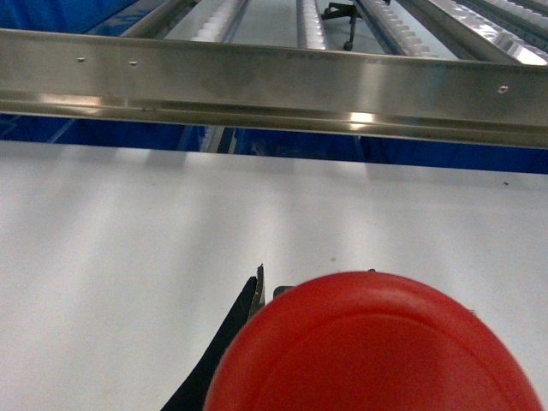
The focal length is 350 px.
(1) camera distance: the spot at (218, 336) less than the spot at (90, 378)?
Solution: yes
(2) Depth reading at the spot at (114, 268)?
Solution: 0.382 m
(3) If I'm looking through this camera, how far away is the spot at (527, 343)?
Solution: 0.354 m
